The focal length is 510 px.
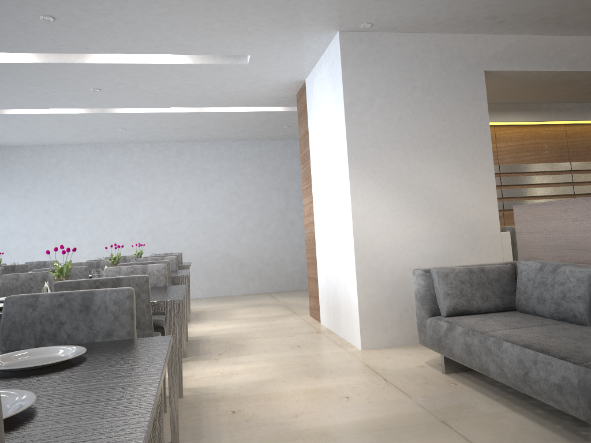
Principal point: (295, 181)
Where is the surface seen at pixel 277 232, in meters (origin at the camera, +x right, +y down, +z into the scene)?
(-0.30, 0.84, 8.39)

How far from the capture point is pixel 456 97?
167 inches

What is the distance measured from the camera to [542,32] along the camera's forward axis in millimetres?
4402

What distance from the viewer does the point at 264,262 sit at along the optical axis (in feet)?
27.2

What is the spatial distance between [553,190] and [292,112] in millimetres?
3250

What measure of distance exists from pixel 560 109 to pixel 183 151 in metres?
5.42

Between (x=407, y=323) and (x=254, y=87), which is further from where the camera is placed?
(x=254, y=87)

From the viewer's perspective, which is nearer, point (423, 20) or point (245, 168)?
point (423, 20)

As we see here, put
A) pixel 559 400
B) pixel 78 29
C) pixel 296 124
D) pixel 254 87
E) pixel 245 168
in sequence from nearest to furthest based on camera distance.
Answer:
pixel 559 400
pixel 78 29
pixel 254 87
pixel 296 124
pixel 245 168

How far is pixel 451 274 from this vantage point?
318 centimetres

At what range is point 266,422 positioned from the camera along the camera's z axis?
96.9 inches

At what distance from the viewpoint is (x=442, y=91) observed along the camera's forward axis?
4218 mm

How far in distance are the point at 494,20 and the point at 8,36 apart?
3.75m

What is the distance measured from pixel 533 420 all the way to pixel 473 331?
50 cm

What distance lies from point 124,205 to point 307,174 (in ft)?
12.5

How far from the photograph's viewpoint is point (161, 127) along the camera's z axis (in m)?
7.16

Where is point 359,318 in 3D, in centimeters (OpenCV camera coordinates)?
(48, 104, 386)

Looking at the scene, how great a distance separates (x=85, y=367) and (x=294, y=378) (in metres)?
2.31

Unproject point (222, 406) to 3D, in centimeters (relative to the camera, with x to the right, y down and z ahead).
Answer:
(-39, 121, 273)

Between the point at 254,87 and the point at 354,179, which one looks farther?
the point at 254,87

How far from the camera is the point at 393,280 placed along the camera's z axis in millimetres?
3949

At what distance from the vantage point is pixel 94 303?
4.97ft

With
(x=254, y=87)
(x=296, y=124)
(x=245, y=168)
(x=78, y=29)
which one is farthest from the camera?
(x=245, y=168)
